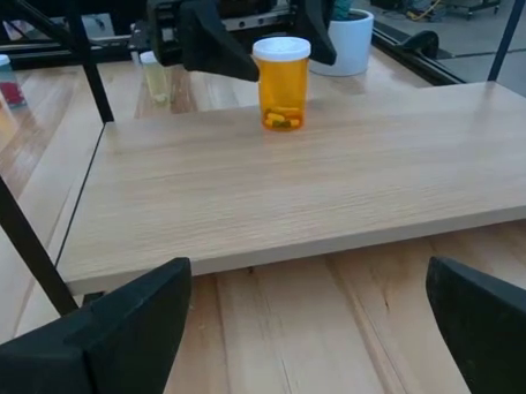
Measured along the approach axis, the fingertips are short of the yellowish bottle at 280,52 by 9.3 in.
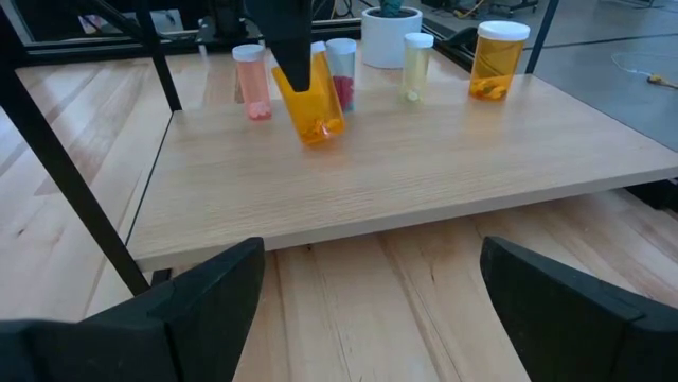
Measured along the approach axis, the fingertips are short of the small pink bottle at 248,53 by 9.0 in.
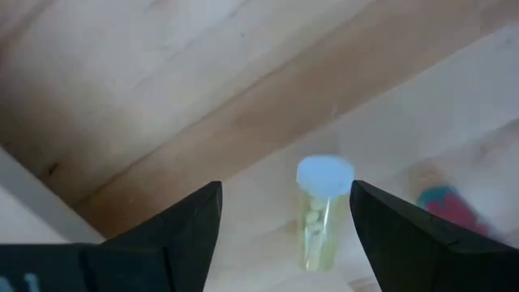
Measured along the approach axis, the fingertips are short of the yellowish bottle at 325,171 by 1.0 in.
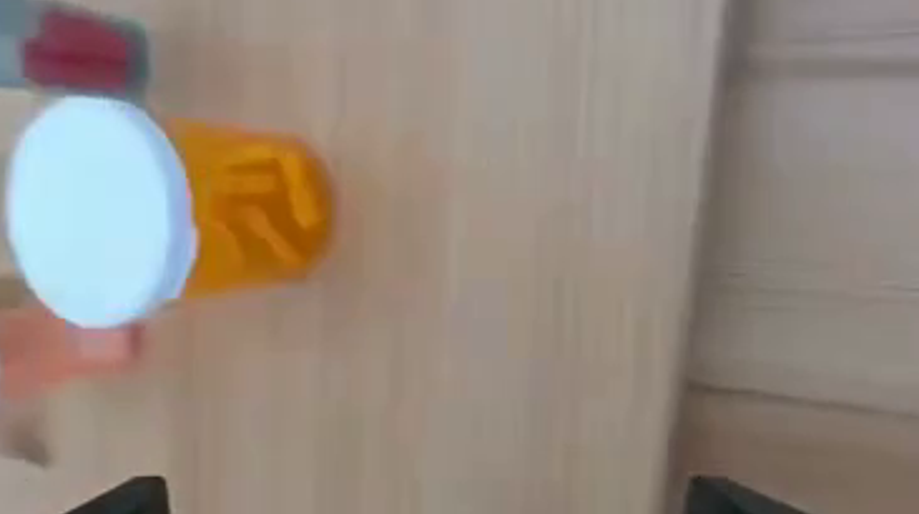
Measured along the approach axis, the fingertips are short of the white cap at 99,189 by 2.7 in.
